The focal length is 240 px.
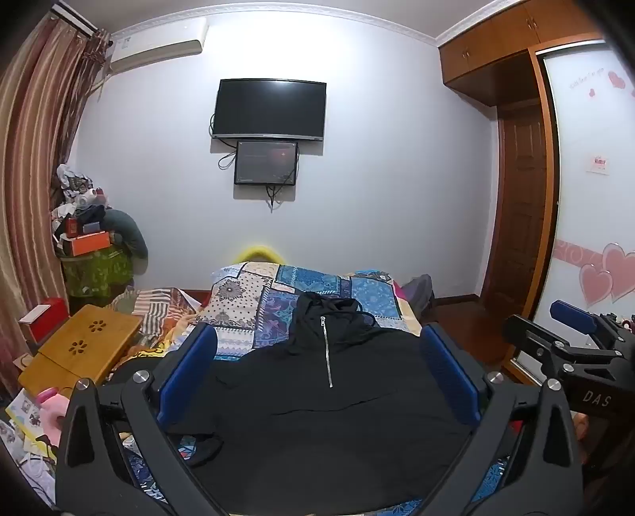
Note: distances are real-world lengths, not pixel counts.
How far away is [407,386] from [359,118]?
1.67 m

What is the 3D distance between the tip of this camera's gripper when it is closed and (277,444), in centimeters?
31.8

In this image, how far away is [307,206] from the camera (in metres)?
1.62

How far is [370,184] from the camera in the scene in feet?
5.44

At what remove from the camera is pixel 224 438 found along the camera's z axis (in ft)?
1.03

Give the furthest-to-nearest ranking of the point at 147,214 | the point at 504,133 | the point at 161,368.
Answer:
the point at 504,133
the point at 147,214
the point at 161,368

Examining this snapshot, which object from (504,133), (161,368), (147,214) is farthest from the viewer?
(504,133)

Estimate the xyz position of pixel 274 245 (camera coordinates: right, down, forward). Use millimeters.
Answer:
(-304, -70, 1646)

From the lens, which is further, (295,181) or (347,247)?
(347,247)

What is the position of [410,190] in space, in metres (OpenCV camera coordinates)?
(0.708, -0.502, 1.728)

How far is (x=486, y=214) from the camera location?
76.53 inches

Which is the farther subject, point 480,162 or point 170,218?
point 480,162

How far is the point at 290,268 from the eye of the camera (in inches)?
39.96

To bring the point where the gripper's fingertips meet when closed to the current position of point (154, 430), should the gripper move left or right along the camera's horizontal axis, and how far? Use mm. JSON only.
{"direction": "left", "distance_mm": 51}

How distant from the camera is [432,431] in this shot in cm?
26.9

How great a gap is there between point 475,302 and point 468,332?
675mm

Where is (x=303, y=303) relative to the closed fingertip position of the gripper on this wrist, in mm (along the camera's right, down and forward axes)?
(-42, 103, 563)

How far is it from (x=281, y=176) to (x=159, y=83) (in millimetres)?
1248

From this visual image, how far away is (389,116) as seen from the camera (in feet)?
5.09

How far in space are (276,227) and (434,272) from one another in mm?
1392

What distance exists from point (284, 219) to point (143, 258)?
1085 millimetres

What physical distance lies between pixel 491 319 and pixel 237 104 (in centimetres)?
265.6

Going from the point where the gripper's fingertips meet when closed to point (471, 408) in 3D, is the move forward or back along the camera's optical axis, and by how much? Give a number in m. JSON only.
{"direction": "back", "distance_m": 0.068}

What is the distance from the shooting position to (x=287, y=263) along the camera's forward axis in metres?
1.70

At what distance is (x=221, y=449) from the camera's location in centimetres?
29.3

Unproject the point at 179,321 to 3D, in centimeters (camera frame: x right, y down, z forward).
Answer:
(-45.6, 21.6, 68.9)

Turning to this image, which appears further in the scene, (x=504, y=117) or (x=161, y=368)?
(x=504, y=117)
